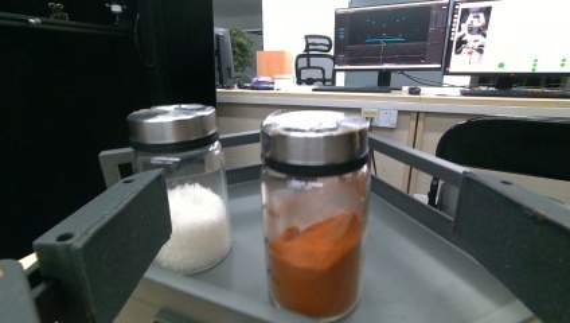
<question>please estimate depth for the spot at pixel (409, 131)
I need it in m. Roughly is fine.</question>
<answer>1.47</answer>
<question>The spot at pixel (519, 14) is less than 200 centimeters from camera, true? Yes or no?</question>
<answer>yes</answer>
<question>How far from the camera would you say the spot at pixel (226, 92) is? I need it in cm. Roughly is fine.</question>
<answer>174</answer>
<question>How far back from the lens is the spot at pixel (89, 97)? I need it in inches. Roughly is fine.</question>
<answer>52</answer>
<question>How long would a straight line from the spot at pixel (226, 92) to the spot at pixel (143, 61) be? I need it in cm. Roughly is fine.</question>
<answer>47</answer>
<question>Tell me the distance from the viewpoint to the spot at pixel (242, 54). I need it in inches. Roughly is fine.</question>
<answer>149</answer>
